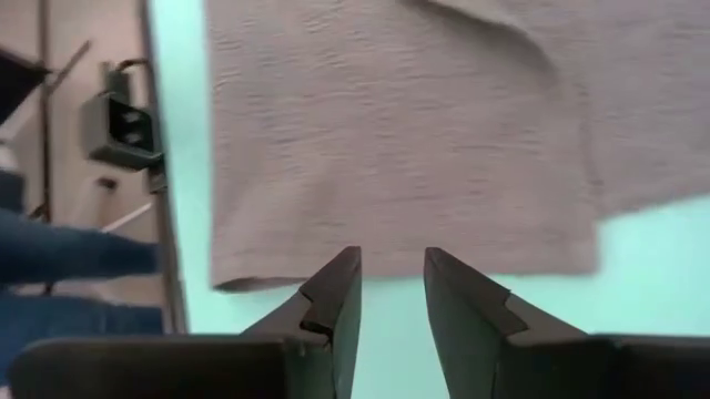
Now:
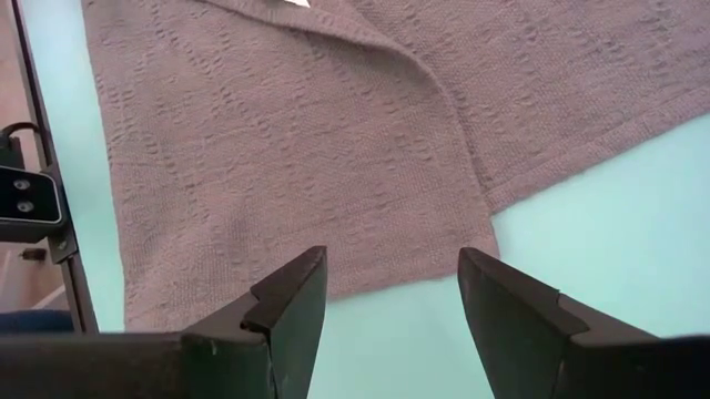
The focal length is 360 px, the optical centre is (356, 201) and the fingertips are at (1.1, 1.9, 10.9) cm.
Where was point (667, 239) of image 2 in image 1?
out of view
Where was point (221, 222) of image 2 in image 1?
[310, 181]
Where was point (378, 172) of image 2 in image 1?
[479, 157]
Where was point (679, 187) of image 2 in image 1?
out of view
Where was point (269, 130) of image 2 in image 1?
[370, 97]
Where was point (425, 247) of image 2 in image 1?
[515, 241]
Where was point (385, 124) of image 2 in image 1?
[494, 109]
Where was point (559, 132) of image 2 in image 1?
[691, 146]
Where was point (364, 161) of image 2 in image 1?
[465, 143]
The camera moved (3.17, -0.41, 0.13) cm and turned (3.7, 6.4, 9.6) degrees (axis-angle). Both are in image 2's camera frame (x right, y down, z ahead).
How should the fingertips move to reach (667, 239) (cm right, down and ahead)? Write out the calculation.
Same point in image 1: out of view, so can't triangulate
Depth by eye ≈ 18.1 cm
Right of the camera ≈ 15.9 cm
Down from the camera ≈ 2.0 cm
From the fingertips = (right, down, depth) - fingertips = (15.9, 2.0, 18.1) - (1.1, 1.9, 10.9) = (14.8, 0.1, 7.2) cm
Between the fingers? no
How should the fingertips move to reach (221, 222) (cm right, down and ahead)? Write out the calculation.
Same point in image 1: (310, 181)
Lens distortion: small
Corrected for the turn = (310, 181) rotated by (-3.7, -6.4, -9.6) degrees = (268, 216)
Parallax in x = 268 - 221 = 47 px
Pixels from centre = 268 - 356 = -88 px
Depth = (focal length × move right - pixels from centre × move ahead) / parallax = (360 × 3.17 - (-88) × 0.13) / 47 = (1141.2 - (-11.44)) / 47 = 1152.64 / 47 = 24.5 cm
Right of the camera = (x - centre x) × depth / focal length = (221 - 356) × 24.5 / 360 = -9.2 cm
Down from the camera = (y - centre y) × depth / focal length = (222 - 201) × 24.5 / 360 = 1.4 cm
From the fingertips = (right, down, depth) - fingertips = (-9.2, 1.4, 24.5) - (1.1, 1.9, 10.9) = (-10.3, -0.5, 13.6) cm
Between the fingers? no
